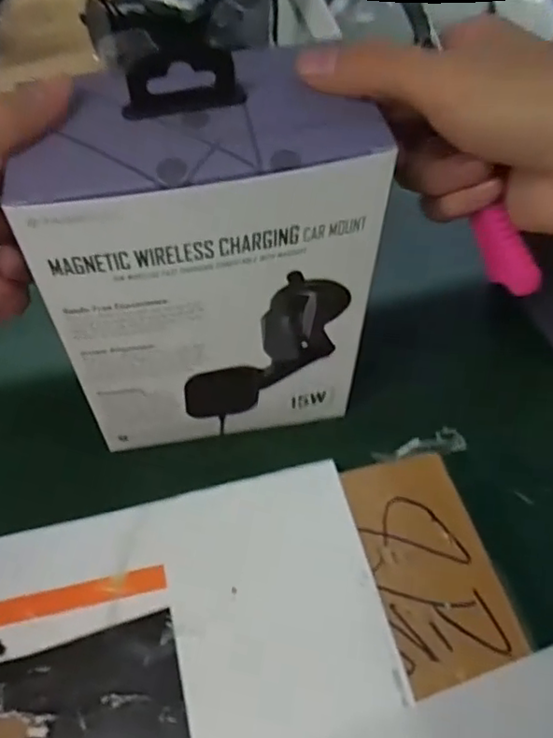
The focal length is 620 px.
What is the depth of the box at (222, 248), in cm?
31.4
